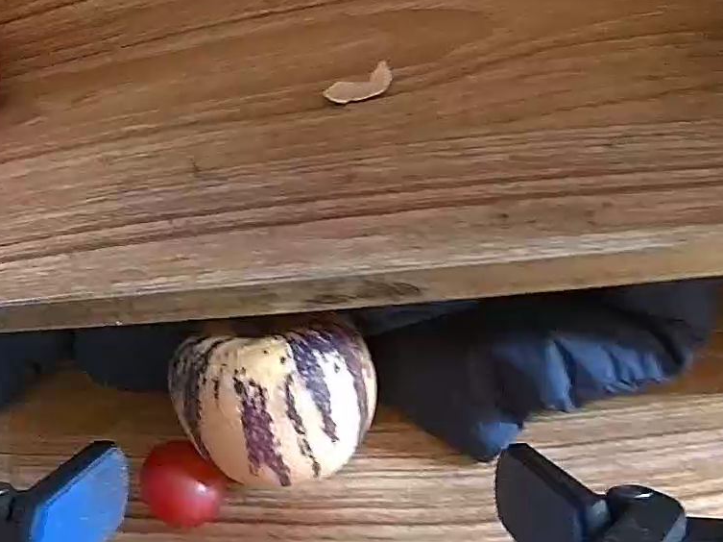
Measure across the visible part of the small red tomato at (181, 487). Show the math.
Actual size ~ 2.5 cm
Edges: (147, 455), (215, 520)
Apparent size = sqrt((215 - 147)**2 + (520 - 455)**2) = 94 px
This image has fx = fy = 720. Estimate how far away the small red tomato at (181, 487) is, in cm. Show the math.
Distance = focal length * actual size / apparent size = 720 * 2.5 / 94 = 19.1 cm
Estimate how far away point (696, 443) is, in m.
0.166
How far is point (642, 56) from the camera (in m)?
0.160
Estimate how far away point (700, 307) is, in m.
0.155
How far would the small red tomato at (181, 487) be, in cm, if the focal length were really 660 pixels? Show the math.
Distance = focal length * actual size / apparent size = 660 * 2.5 / 94 = 17.6 cm
